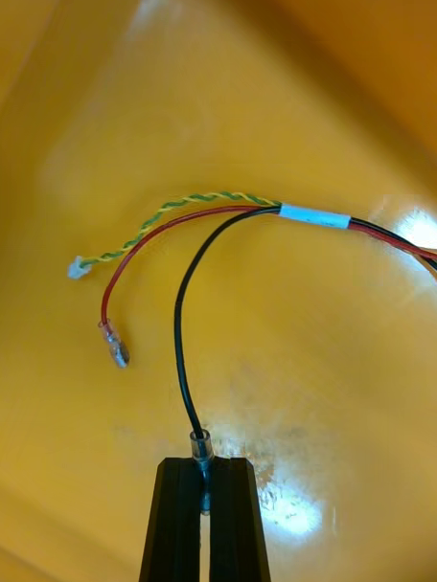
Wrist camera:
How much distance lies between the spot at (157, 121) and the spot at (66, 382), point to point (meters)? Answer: Somewhere around 0.110 meters.
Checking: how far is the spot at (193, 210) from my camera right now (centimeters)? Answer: Somewhere near 13.3 centimeters.
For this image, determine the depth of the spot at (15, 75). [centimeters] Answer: The spot at (15, 75) sits about 11.8 centimeters away.
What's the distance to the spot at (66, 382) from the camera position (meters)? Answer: About 0.158 meters.
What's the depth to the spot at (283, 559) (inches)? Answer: It's about 7.5 inches away.
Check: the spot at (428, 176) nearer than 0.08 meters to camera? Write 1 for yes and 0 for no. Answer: 0
